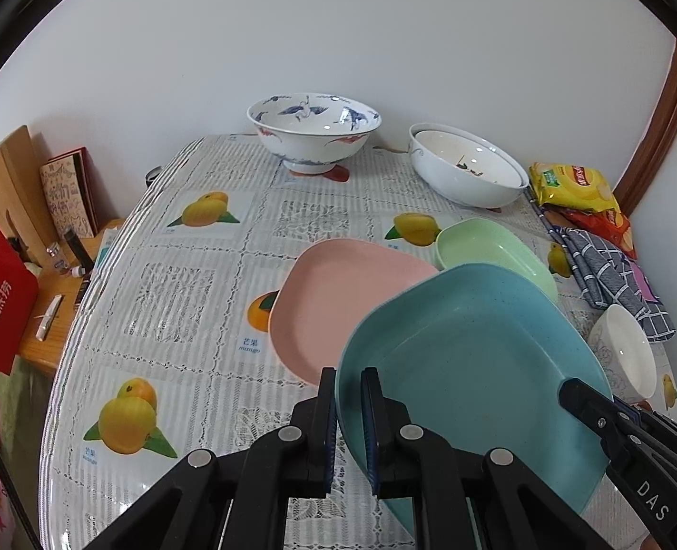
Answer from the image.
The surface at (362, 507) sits 14.7 cm from the camera.
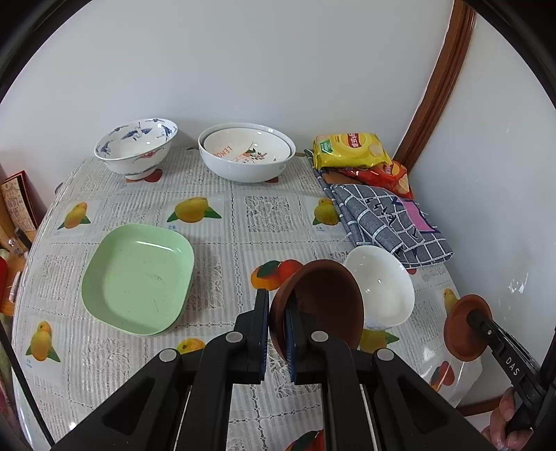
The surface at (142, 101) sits 33.9 cm from the camera.
